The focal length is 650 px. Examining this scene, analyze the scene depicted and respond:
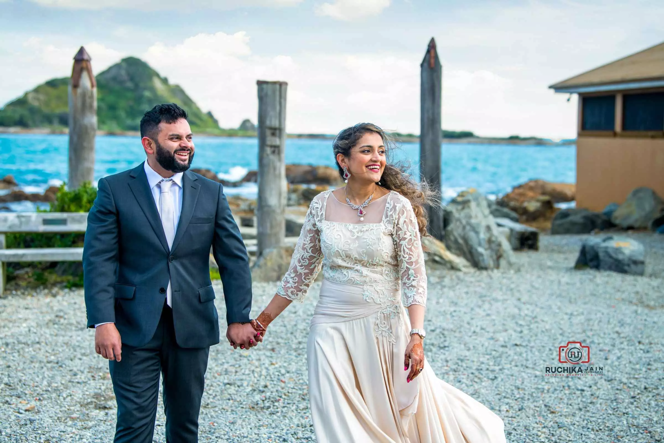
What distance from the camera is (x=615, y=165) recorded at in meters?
15.7

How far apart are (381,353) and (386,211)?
2.24 ft

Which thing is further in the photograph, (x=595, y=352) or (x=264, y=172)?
(x=264, y=172)

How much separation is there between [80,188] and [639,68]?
41.7ft

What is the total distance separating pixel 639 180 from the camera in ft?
49.8

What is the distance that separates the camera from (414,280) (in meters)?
3.09

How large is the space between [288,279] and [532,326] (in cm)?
417

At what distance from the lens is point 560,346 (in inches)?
238

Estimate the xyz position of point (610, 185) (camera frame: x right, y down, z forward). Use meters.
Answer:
(6.87, -0.89, 16.09)

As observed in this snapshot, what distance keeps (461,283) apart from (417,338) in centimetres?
591

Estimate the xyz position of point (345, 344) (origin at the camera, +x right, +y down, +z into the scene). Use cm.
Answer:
(6, 59, 312)

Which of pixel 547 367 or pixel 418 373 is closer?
pixel 418 373

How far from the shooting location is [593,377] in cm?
525

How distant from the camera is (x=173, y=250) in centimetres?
306

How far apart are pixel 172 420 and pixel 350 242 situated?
48.1 inches

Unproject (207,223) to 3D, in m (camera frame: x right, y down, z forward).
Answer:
(-0.60, 0.01, 3.17)

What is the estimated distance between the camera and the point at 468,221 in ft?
32.7

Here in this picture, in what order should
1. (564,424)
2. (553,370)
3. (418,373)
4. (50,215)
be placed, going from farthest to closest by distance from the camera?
(50,215), (553,370), (564,424), (418,373)

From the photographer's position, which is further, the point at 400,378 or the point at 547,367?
the point at 547,367

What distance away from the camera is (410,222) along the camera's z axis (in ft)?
10.4

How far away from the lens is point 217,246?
3240 millimetres

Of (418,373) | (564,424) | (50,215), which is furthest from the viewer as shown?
(50,215)

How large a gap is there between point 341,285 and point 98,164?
61.1 m
